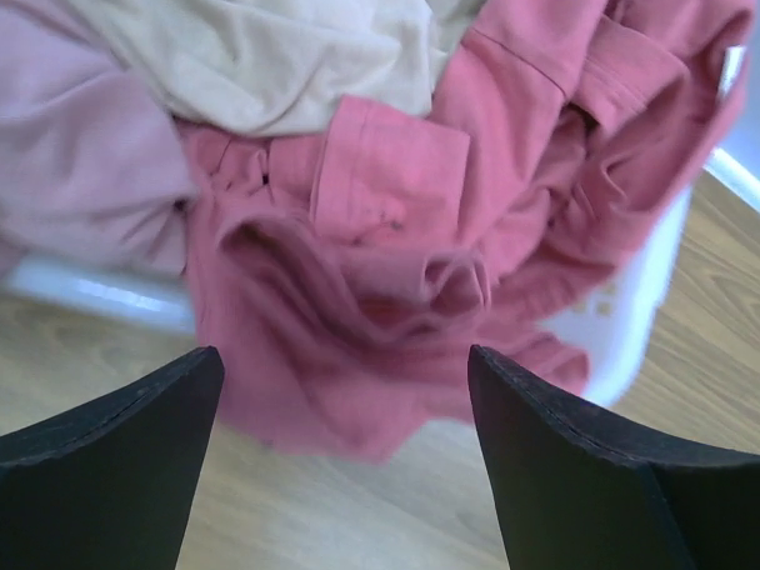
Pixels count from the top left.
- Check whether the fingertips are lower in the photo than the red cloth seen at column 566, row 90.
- yes
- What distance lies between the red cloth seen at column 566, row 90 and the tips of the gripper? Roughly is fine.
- 15 cm
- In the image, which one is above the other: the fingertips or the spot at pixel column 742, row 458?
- the fingertips
